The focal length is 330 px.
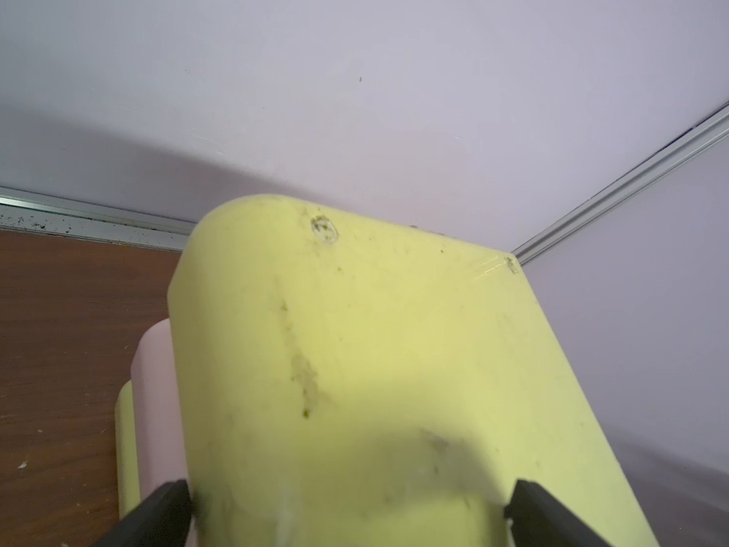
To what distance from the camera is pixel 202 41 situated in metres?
0.23

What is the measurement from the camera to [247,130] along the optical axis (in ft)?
0.97

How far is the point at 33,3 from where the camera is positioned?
185 millimetres

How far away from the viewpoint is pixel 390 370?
0.09 meters

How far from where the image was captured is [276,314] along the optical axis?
0.08 meters

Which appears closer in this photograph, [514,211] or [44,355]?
[44,355]

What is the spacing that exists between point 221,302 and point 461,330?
8.6 cm

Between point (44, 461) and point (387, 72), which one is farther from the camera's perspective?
point (387, 72)

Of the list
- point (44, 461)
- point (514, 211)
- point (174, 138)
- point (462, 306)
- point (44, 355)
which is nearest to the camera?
point (462, 306)

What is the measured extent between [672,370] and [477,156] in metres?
0.46

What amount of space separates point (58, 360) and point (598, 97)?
0.59 metres

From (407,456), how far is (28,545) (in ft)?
0.81

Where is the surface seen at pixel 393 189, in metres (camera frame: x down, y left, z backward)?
(-0.097, -0.034, -0.434)

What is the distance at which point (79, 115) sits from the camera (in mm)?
238

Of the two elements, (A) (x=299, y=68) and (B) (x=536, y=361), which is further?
(A) (x=299, y=68)

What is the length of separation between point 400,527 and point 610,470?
0.426 feet

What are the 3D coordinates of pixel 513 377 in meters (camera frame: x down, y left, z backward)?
(0.039, -0.058, -0.132)

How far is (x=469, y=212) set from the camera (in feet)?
1.78

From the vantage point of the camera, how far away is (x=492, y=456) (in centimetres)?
10.0

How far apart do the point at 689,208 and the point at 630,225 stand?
0.233ft

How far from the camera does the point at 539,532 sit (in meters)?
0.08

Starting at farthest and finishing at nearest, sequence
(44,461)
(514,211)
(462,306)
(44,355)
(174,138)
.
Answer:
(514,211) > (174,138) > (44,355) > (44,461) > (462,306)

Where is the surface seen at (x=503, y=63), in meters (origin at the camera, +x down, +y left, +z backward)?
(-0.181, -0.128, -0.336)
